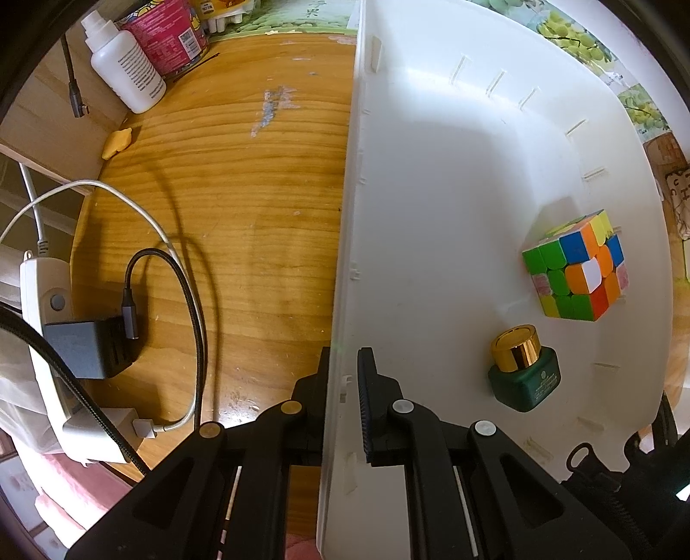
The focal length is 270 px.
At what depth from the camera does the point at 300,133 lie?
1.058ft

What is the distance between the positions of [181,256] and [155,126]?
0.272 m

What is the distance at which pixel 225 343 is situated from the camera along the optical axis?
0.305 meters

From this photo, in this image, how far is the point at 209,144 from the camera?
1.034 feet

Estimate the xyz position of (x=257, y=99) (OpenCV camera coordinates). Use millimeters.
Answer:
(-139, -297, 322)

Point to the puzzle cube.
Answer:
[575,269]

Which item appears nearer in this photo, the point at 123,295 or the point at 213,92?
the point at 123,295

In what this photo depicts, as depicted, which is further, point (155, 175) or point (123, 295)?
point (155, 175)

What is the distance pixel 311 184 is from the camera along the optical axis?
32.0cm

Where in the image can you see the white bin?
[431,193]

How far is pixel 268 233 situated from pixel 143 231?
207 mm

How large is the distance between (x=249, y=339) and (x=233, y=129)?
0.307 meters

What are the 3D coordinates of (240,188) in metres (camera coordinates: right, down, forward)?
(-0.140, -0.133, 0.315)

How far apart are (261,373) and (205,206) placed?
234mm

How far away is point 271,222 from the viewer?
31.5 cm

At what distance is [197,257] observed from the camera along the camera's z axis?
1.011 ft

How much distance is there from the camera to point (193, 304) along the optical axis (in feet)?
0.899

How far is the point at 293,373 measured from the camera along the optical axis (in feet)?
1.014
